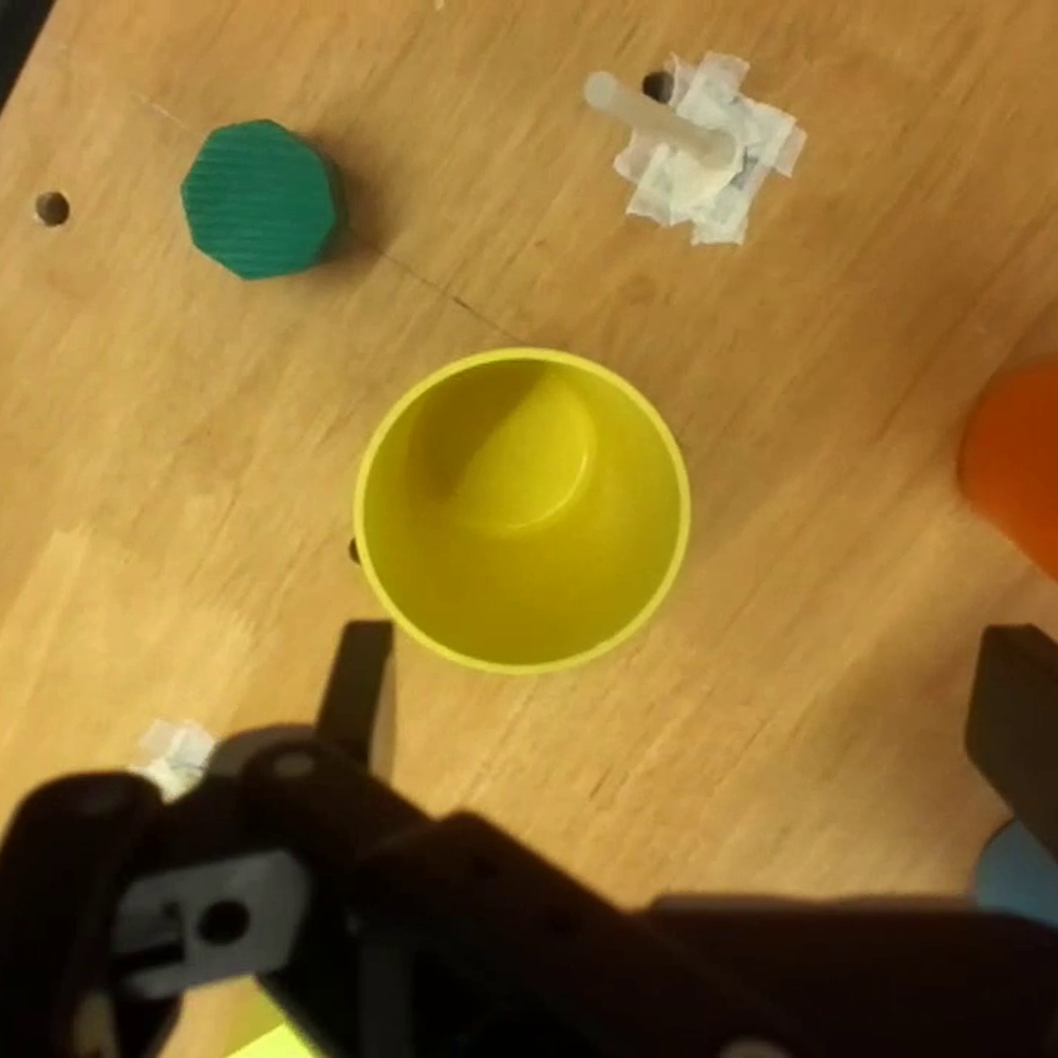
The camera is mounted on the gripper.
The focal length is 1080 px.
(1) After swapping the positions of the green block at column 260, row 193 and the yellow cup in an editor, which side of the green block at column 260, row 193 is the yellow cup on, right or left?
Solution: left
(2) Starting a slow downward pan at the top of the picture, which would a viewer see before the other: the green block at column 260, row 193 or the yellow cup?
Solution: the green block
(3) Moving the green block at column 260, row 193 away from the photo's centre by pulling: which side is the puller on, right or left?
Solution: left
